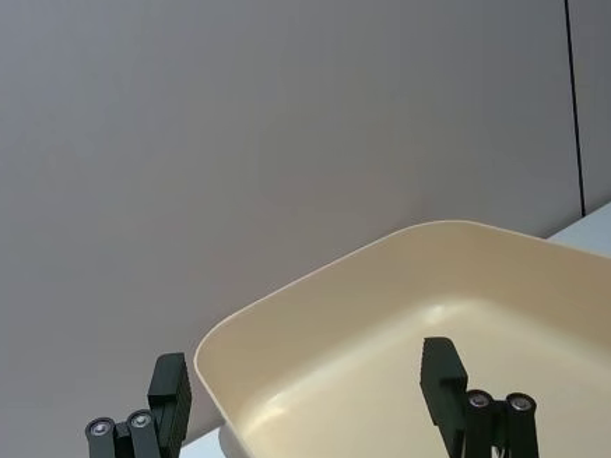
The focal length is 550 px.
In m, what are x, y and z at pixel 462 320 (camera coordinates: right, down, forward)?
(0.124, 0.073, 0.439)

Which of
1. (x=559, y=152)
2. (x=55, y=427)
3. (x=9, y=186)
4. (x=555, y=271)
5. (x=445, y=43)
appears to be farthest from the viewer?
(x=559, y=152)

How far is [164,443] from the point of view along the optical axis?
5.71 inches

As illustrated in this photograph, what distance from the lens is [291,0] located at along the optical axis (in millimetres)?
359

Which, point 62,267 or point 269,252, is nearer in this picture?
point 62,267

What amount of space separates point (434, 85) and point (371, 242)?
0.431ft

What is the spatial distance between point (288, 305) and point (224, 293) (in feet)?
0.154

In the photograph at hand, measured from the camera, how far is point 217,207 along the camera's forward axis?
36.5 centimetres

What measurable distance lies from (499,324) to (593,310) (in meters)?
0.075

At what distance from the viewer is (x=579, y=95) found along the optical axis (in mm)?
539

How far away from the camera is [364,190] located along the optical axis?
428 mm

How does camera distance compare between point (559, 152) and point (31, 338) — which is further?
point (559, 152)

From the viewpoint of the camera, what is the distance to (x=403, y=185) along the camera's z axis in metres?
0.448

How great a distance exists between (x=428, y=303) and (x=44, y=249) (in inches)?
11.70

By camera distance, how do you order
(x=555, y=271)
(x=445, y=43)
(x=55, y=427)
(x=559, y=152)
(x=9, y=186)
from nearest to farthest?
(x=9, y=186), (x=55, y=427), (x=555, y=271), (x=445, y=43), (x=559, y=152)

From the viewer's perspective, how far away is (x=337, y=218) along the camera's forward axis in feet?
1.380

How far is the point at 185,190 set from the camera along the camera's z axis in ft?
1.148

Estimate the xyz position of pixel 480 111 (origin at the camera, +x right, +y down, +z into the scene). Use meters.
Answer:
(0.146, -0.099, 0.475)

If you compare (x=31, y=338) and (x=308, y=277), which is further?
(x=308, y=277)

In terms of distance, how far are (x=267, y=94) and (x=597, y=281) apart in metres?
0.243

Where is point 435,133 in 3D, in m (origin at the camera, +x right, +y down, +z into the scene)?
(0.104, -0.077, 0.454)

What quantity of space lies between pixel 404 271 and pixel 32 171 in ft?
0.927

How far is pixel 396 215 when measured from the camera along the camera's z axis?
0.451m
